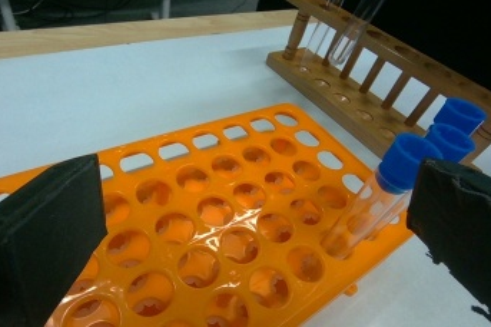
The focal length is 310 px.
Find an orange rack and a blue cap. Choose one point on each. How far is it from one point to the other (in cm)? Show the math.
Orange rack: pixel (229, 191), depth ≈ 16.8 cm
Blue cap: pixel (410, 149), depth ≈ 10.3 cm
Offset across the image ≈ 6.3 cm
Depth offset = 16.8 − 10.3 = 6.5 cm
Total distance = √(offset across the image² + depth offset²) = √(6.3² + 6.5²) = 9.1 cm
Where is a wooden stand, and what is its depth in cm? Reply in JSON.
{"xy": [364, 114], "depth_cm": 31.8}
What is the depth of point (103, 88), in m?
0.289
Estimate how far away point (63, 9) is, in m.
1.700
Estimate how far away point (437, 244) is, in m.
0.074
